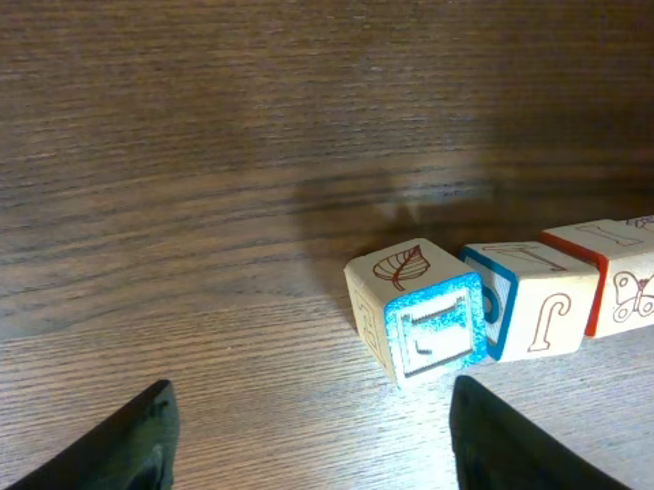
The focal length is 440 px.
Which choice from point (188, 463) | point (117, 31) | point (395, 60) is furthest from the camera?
point (188, 463)

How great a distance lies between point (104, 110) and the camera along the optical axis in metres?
0.110

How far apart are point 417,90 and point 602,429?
19.2 cm

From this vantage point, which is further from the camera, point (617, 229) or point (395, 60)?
point (617, 229)

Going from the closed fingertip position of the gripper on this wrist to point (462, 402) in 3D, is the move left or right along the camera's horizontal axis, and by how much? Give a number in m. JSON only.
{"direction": "right", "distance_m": 0.030}

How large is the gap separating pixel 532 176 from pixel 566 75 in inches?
1.34

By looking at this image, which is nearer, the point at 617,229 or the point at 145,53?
the point at 145,53

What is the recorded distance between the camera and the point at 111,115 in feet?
0.366

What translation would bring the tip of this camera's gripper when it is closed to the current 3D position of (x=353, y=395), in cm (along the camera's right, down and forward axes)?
(1.3, 2.2, 6.8)

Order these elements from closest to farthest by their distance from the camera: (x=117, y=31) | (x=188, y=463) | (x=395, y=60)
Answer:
(x=117, y=31) → (x=395, y=60) → (x=188, y=463)

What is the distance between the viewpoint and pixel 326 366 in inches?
6.11

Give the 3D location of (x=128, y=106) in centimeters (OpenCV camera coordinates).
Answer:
(-5.1, -3.5, 11.2)

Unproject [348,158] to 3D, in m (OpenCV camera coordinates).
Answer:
(0.006, -0.026, 0.134)

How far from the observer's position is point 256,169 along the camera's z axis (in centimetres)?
12.6

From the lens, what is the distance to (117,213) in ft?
0.391

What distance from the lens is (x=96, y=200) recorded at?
0.117 metres

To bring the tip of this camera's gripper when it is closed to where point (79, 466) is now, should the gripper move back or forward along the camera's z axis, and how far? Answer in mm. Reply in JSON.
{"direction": "back", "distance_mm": 35}

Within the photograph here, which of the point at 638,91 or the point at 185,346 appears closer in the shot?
the point at 185,346

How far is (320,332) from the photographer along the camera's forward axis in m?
0.150

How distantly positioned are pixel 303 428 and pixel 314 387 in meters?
0.018

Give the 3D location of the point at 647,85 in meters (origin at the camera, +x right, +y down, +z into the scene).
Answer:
(0.114, -0.057, 0.157)

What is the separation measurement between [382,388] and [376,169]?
0.082m

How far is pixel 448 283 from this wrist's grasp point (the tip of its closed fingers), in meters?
0.050

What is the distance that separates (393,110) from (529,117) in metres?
0.049

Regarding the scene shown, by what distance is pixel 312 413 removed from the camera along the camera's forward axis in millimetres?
160

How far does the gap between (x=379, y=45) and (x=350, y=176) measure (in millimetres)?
38

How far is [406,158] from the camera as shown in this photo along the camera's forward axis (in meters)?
0.139
